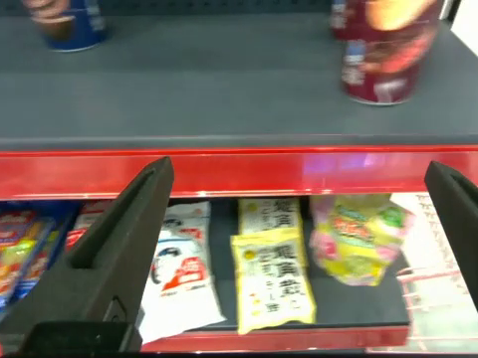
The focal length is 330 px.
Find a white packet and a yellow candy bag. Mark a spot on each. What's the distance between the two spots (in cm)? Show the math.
White packet: at (179, 302), depth ≈ 52.5 cm
Yellow candy bag: at (276, 302), depth ≈ 53.9 cm
Difference in the image plane ≈ 15.5 cm
Depth difference = 53.9 - 52.5 = 1.4 cm
Distance = √(difference in the image plane² + depth difference²) = √(15.5² + 1.4²) = 15.6 cm
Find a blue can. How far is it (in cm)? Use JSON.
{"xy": [69, 19], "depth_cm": 34.5}
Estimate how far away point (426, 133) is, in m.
0.249
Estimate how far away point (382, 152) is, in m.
0.245
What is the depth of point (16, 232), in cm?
62.0
